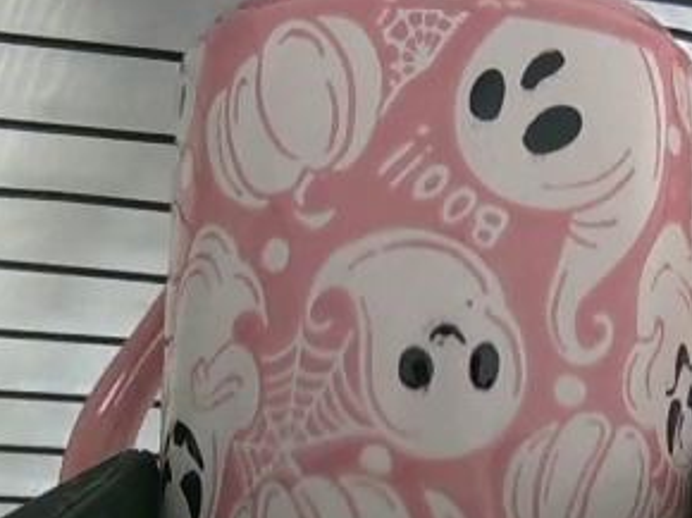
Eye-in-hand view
Please estimate how far the surface at <468, 418> lies from the surface at <96, 48>. (in inches) Around 5.0 in.
Please estimate how far the surface at <242, 442> lies from the surface at <158, 134>. (in inches) Around 4.2 in.
Please estimate how far the surface at <340, 416> lies from the surface at <583, 273>. (in inches) Around 1.3 in.
what is distance of the surface at <340, 416> to the camera
(in inches) 4.3 in.
What's the z-distance of the surface at <468, 418> from the camera? (in inches) I'd say 4.2 in.
